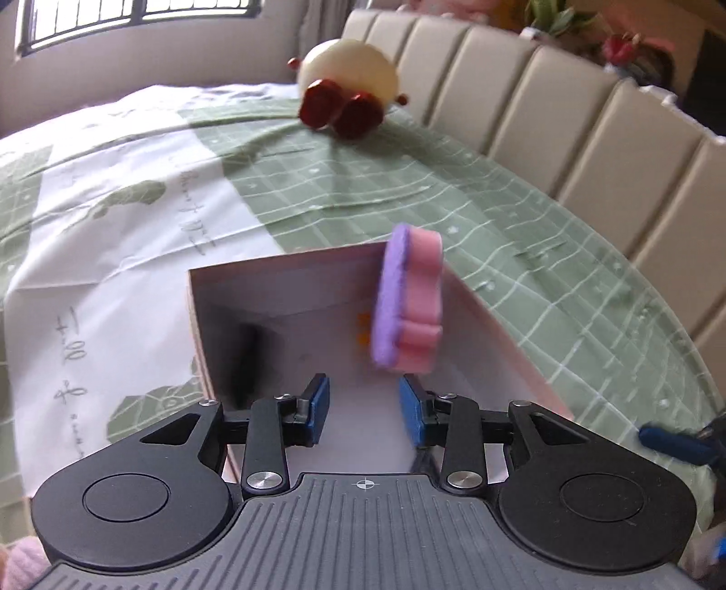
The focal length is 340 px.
the spot at pixel (363, 254) camera range (cm) = 26.3
true distance the spot at pixel (299, 312) to the eggplant-shaped sponge seen at (405, 304) (cm) = 10.4
d(the spot at pixel (526, 55), the spot at pixel (293, 144)) (cm) = 51.1
farther object (the spot at pixel (457, 420) | the beige padded headboard seen at (590, 118)) = beige padded headboard seen at (590, 118)
